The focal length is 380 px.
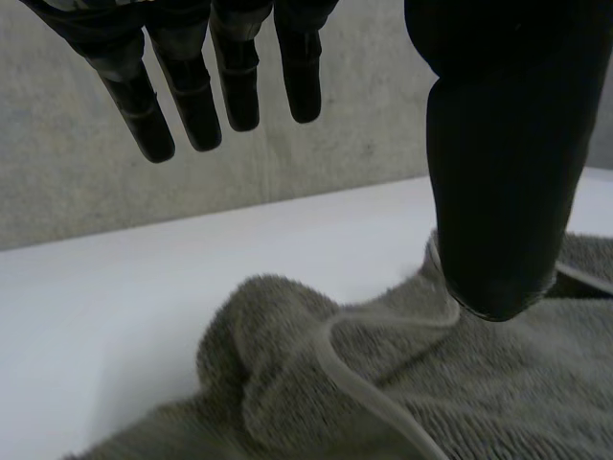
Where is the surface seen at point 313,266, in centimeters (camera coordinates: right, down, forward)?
(0.8, 4.1, 46.4)

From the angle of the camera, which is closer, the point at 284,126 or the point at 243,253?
the point at 243,253

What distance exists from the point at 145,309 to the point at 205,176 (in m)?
0.29

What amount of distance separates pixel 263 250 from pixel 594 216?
0.47 metres

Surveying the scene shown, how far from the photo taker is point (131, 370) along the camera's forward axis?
32.0cm

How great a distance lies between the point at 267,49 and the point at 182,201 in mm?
286

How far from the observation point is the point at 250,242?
0.54 meters

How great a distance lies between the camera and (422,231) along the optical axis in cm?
53.9

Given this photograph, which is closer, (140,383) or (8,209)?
(140,383)

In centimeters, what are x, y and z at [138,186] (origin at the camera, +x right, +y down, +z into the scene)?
(-26.8, -7.4, 59.4)

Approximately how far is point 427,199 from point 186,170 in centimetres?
41.5

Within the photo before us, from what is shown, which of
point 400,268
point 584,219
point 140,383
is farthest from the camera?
point 584,219

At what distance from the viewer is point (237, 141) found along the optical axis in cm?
63.3

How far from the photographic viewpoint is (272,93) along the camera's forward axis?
63.2cm

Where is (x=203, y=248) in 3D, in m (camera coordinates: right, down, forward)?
(-0.146, 0.022, 0.528)

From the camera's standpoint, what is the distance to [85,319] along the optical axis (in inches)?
15.30

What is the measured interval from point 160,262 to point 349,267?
0.25 m

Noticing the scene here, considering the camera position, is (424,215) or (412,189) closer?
(424,215)

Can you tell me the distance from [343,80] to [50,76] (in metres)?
0.45

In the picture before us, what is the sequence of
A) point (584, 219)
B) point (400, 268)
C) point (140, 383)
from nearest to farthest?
point (140, 383), point (400, 268), point (584, 219)

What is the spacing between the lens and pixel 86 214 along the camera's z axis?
0.58 meters

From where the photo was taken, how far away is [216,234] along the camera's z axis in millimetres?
570

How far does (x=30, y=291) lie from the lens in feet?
1.45
